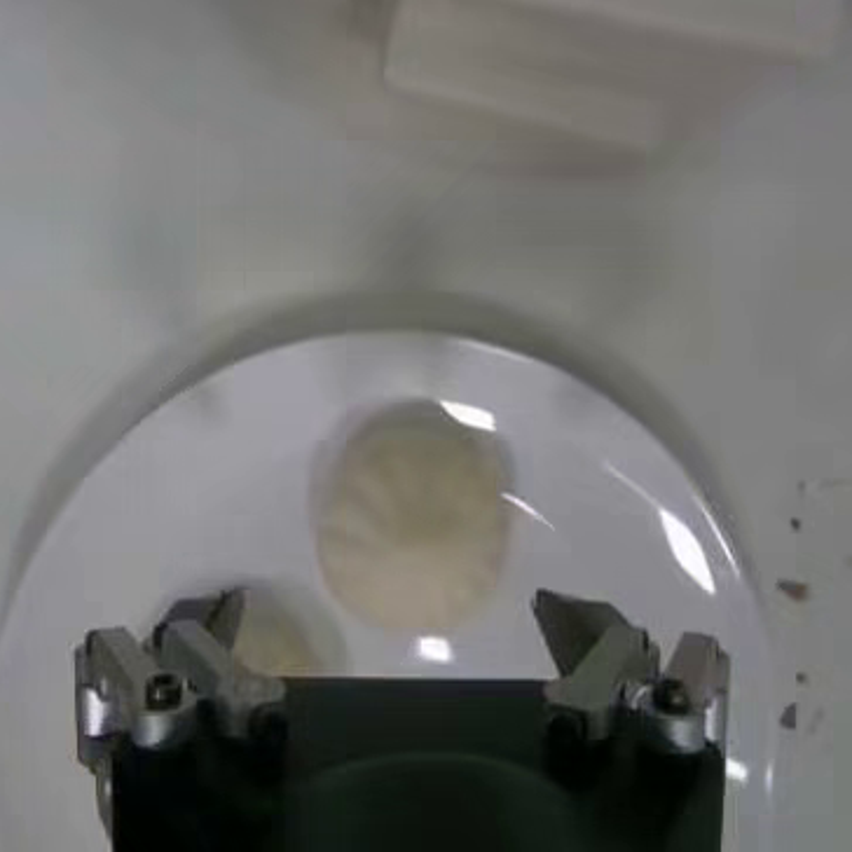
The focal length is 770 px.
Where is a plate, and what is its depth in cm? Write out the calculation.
Pixel: (183, 520)
Edge pixels: (16, 592), (754, 590)
Size in pixels = √((754 - 16)² + (592 - 590)²) = 738 px
Real size ≈ 30.4 cm
Distance from the camera = focal length × real size / size in pixels = 770 × 30.4 / 738 = 31.7 cm
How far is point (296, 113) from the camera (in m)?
0.333
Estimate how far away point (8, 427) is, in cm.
31.6
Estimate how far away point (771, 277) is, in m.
0.347
